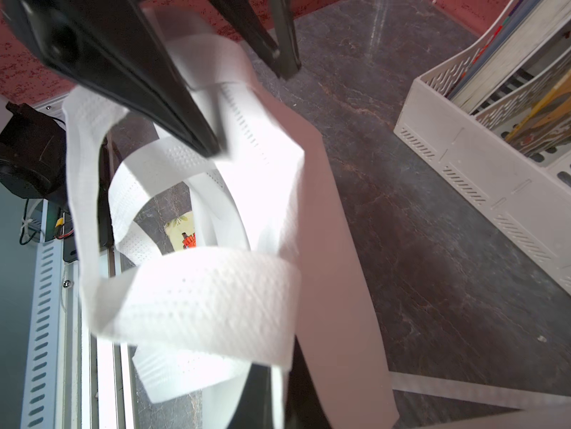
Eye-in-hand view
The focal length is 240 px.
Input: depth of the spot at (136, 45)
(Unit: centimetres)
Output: I'd say 7.6 cm.
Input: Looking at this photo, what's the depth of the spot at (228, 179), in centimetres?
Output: 11.3 cm from the camera.
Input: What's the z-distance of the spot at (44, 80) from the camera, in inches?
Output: Roughly 18.9 in from the viewpoint.
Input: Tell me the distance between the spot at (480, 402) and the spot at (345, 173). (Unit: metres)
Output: Close to 0.275 m.
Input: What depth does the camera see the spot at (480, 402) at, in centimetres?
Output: Its depth is about 24.4 cm.
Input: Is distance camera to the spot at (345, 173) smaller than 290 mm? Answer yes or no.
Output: no
